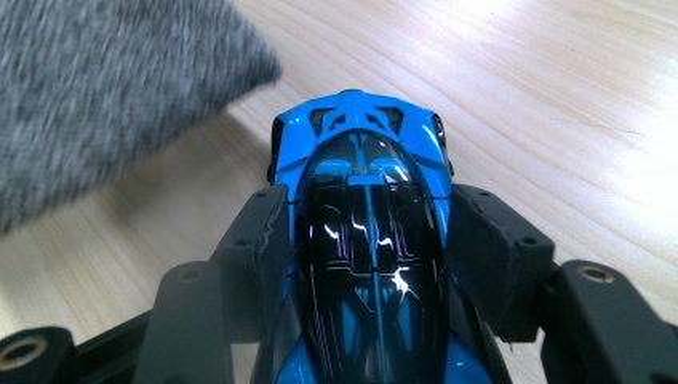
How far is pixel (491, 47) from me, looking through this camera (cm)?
19.8
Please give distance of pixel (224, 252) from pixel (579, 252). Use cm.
13.1
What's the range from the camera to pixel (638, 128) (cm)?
16.4
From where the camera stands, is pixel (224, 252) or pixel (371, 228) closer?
pixel (224, 252)
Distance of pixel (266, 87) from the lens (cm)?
18.2
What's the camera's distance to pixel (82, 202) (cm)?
14.5
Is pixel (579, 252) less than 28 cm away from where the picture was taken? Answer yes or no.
yes
